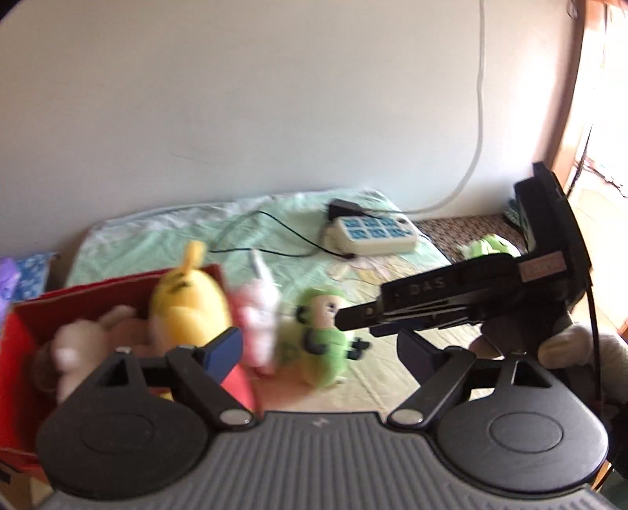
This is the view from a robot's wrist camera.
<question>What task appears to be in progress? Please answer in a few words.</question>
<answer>Handling soft toys with a box</answer>
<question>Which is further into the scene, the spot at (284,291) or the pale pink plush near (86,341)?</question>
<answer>The spot at (284,291).</answer>
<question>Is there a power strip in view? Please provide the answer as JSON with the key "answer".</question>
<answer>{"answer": "yes"}</answer>
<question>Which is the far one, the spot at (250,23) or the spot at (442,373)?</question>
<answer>The spot at (250,23).</answer>
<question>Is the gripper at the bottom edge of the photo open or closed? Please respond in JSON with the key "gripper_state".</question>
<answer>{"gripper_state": "open"}</answer>
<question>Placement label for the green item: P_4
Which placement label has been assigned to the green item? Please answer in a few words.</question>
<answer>P_4</answer>
